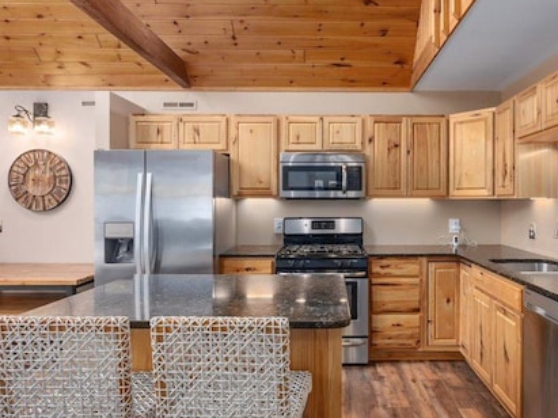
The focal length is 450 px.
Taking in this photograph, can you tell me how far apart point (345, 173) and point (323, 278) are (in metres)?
1.81

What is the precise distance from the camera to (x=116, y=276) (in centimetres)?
394

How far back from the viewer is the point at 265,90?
15.6ft

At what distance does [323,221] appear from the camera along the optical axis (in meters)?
4.63

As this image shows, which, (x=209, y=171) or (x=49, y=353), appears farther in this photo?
(x=209, y=171)

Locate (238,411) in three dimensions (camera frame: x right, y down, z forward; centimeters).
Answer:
(-13, 66, 149)

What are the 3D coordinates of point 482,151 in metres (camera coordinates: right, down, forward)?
(1.80, -0.51, 3.80)

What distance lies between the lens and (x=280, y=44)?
14.4 feet

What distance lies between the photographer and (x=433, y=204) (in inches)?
180

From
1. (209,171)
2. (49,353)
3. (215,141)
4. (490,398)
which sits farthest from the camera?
(215,141)

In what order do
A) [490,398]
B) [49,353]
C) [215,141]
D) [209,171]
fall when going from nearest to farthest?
[49,353]
[490,398]
[209,171]
[215,141]

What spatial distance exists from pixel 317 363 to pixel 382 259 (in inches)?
85.6

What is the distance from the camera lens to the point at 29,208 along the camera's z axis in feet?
16.7

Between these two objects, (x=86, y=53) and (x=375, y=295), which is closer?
(x=375, y=295)

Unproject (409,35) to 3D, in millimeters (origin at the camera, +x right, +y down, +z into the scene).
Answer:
(1234, -1632, 4150)

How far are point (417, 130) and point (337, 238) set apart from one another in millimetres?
1342

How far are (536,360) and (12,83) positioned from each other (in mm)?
5385

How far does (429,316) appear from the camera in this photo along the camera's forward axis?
3.85 meters

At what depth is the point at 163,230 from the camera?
3883mm

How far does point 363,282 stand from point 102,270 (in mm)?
2179

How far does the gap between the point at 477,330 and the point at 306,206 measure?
2117 millimetres

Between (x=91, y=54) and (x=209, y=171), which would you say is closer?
(x=209, y=171)

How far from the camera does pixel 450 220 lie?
4.52 meters
